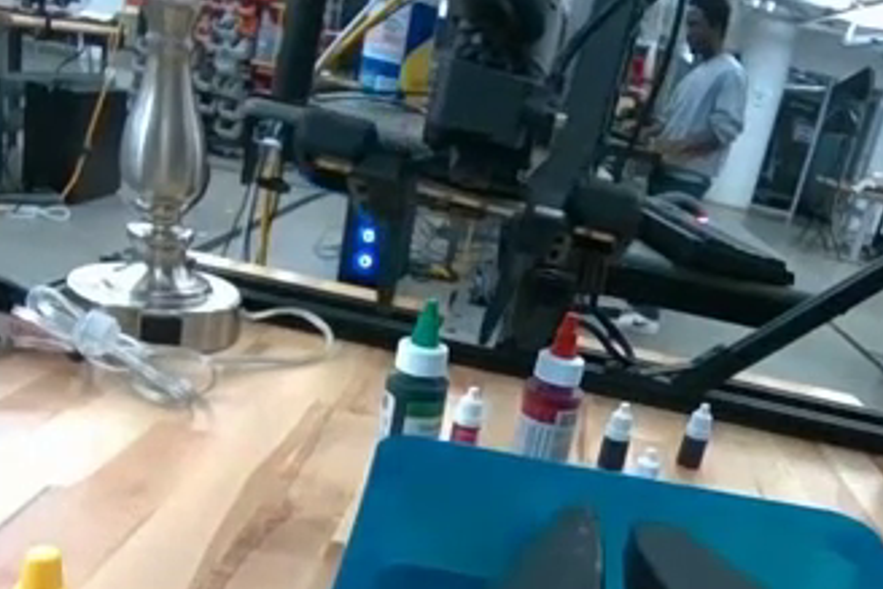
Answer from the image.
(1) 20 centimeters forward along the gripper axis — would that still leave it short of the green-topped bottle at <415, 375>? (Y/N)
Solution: Y
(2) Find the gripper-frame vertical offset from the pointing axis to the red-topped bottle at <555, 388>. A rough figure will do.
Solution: The gripper's vertical error to the red-topped bottle at <555, 388>, expressed in its own frame, is 10 centimeters down.
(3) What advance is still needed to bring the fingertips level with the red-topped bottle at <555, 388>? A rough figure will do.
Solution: Still 33 centimeters.
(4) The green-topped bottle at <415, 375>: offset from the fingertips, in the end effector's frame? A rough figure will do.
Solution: Go 8 centimeters left, 10 centimeters down and 36 centimeters forward.
